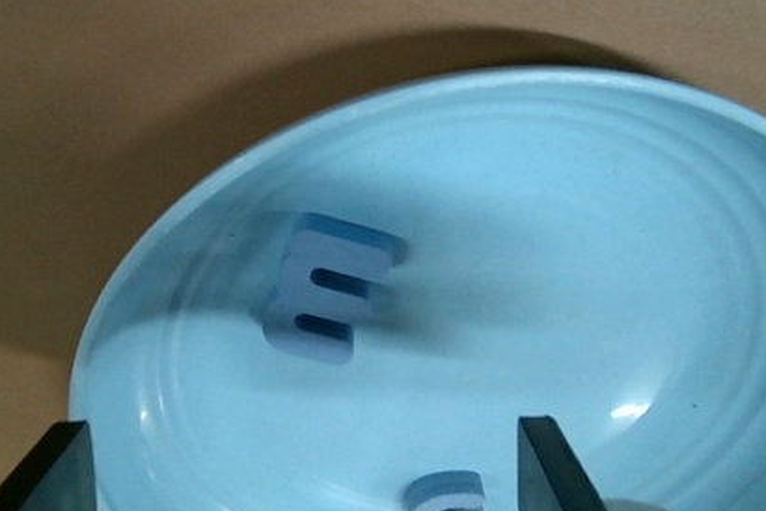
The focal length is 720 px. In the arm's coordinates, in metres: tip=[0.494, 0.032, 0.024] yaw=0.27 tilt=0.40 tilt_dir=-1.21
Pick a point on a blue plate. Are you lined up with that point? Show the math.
Blue plate: at (725, 275)
Where the gripper would land: (307, 370)
Gap right in the image ≈ 0.107 m
Gap up in the image ≈ 0.019 m
Image right, in the arm's axes = (cos(yaw), sin(yaw)) = (cos(0.27), sin(0.27)) = (0.964, 0.267)
Image up, in the arm's axes = (-sin(yaw), cos(yaw)) = (-0.267, 0.964)
Move = gap right × image right + gap up × image up = 0.107 × (0.964, 0.267) + 0.019 × (-0.267, 0.964) = (0.098, 0.047) m
Target = tip + move = (0.494, 0.032) + (0.098, 0.047) = (0.592, 0.079) m
Length of the move = √(0.098² + 0.047²) = 0.109 m
Lined up (within 0.02 m)? 0.109 ≥ 0.02, so no
